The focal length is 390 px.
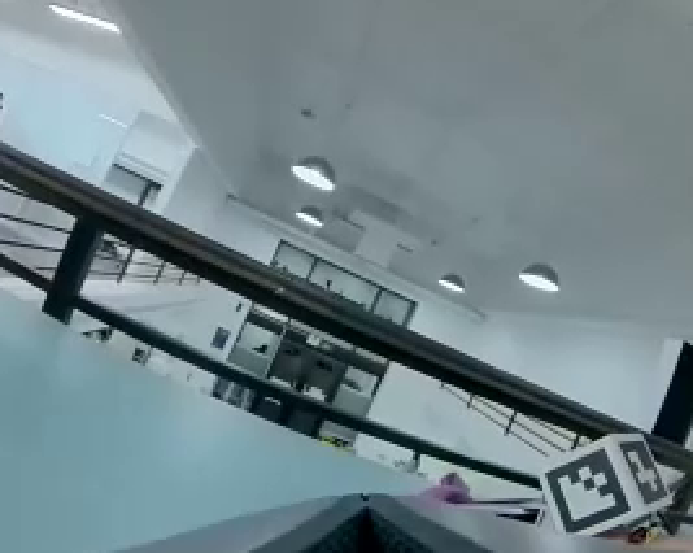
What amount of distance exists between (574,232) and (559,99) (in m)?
2.22

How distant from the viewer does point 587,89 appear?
118.25 inches

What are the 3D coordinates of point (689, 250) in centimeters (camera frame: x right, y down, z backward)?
(422.4, -35.3, -384.1)

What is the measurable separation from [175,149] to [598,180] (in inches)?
231.60

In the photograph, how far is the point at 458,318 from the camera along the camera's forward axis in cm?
868.5

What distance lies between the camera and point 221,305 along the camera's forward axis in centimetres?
826.5

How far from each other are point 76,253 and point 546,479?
37.34 inches

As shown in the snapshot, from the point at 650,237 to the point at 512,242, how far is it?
2.16 meters

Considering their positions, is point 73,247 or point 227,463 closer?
point 227,463

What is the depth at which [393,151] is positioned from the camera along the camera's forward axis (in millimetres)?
5308

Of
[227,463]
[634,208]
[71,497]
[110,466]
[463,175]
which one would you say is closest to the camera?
[71,497]

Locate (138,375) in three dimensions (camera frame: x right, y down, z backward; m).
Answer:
(-0.376, 0.175, -0.657)

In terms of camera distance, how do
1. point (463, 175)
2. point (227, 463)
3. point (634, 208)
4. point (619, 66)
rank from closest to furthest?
point (227, 463)
point (619, 66)
point (634, 208)
point (463, 175)

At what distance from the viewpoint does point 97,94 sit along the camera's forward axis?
5.21 metres

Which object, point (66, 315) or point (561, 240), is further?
point (561, 240)

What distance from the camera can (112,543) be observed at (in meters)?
0.27

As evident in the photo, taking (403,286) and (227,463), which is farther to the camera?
(403,286)

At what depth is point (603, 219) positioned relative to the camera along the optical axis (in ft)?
14.23

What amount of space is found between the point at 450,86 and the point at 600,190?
2.12 m

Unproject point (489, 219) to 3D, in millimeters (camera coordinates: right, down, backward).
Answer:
(2159, -882, -5680)

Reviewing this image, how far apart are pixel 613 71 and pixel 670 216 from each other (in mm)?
2041

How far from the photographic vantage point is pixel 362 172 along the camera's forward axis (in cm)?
622.1

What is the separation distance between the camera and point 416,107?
430.4cm
